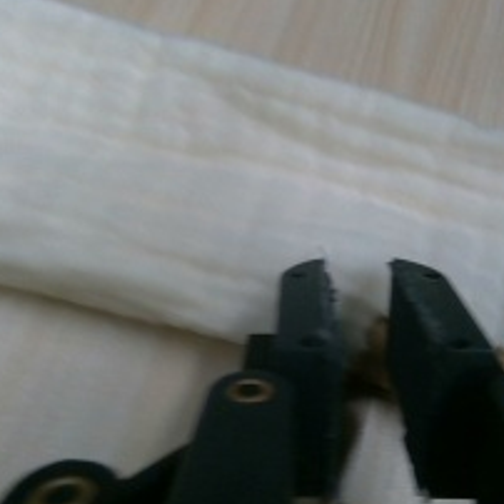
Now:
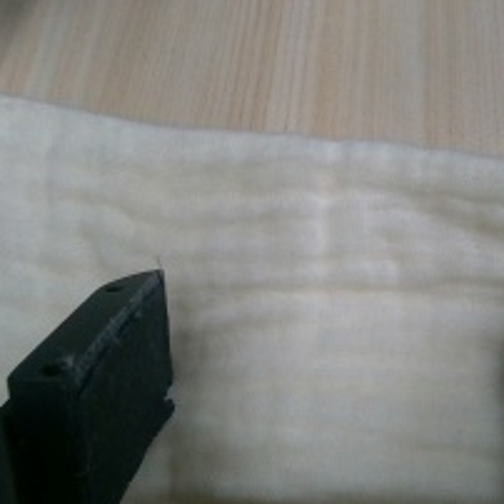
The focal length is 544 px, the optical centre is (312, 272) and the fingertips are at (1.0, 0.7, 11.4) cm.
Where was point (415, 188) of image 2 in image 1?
[211, 76]
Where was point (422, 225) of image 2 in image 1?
[213, 106]
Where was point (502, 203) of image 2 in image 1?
[276, 97]
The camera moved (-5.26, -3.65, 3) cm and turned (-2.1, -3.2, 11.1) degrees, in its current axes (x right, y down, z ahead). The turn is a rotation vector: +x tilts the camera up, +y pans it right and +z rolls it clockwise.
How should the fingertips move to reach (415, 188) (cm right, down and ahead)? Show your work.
Same point in image 1: (211, 76)
Lens distortion: small
Corrected for the turn = (211, 76) rotated by (2.1, 3.2, -11.1) degrees = (203, 76)
Shift in x = 203 - 415 = -212 px
Pixels from centre = 203 - 312 = -109 px
Depth = (focal length * move right - pixels from centre * move ahead) / shift = (544 * (-5.26) - (-109) * 3) / (-212) = (-2861.44 - (-327)) / (-212) = -2534.44 / (-212) = 12.0 cm
Right of the camera = (x - centre x) * depth / focal length = (415 - 312) * 12.0 / 544 = 2.3 cm
Down from the camera = (y - centre y) * depth / focal length = (188 - 272) * 12.0 / 544 = -1.9 cm
From the fingertips = (right, down, depth) - fingertips = (2.3, -1.9, 12.0) - (1.0, 0.7, 11.4) = (1.3, -2.6, 0.6) cm
Between the fingers? no
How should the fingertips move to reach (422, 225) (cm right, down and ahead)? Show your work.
Same point in image 1: (213, 106)
Lens distortion: small
Corrected for the turn = (213, 106) rotated by (2.1, 3.2, -11.1) degrees = (211, 105)
Shift in x = 211 - 422 = -211 px
Pixels from centre = 211 - 312 = -101 px
Depth = (focal length * move right - pixels from centre * move ahead) / shift = (544 * (-5.26) - (-101) * 3) / (-211) = (-2861.44 - (-303)) / (-211) = -2558.44 / (-211) = 12.1 cm
Right of the camera = (x - centre x) * depth / focal length = (422 - 312) * 12.1 / 544 = 2.4 cm
Down from the camera = (y - centre y) * depth / focal length = (225 - 272) * 12.1 / 544 = -1.0 cm
From the fingertips = (right, down, depth) - fingertips = (2.4, -1.0, 12.1) - (1.0, 0.7, 11.4) = (1.4, -1.7, 0.7) cm
Between the fingers? maybe
